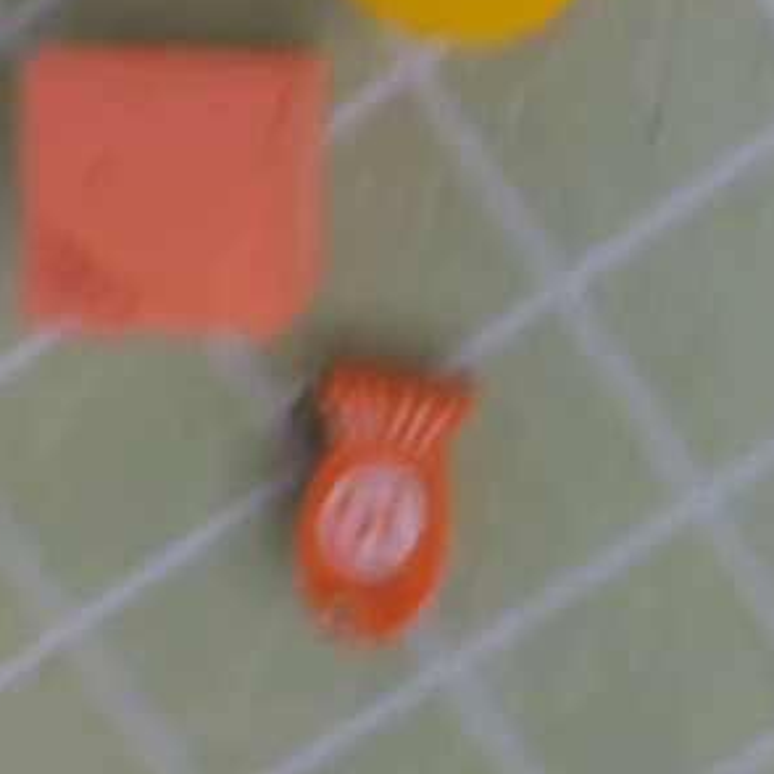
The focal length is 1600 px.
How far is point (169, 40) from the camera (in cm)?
24.6
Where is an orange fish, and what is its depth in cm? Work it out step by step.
Pixel: (375, 504)
Opposite edges: (352, 640), (399, 373)
Span in pixels = sqrt((399 - 352)^2 + (640 - 373)^2) = 271 px
Actual span: about 4.2 cm
Depth = focal length * actual span / span in pixels = 1600 * 4.2 / 271 = 24.8 cm
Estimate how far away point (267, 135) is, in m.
0.211
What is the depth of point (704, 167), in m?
0.246
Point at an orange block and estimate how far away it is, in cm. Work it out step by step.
Pixel: (169, 159)
Opposite edges: (23, 186), (320, 194)
Span in pixels = sqrt((320 - 23)^2 + (194 - 186)^2) = 297 px
Actual span: about 4.2 cm
Depth = focal length * actual span / span in pixels = 1600 * 4.2 / 297 = 22.6 cm
